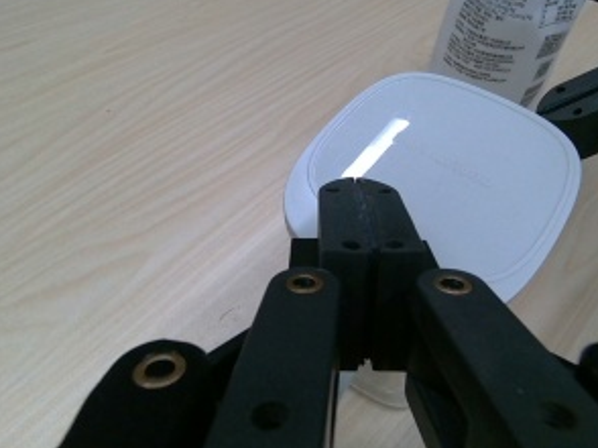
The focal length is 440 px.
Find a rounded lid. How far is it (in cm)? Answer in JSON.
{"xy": [444, 178], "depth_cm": 12.0}
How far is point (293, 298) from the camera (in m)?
0.07
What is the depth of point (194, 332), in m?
0.22
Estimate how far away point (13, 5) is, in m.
0.39
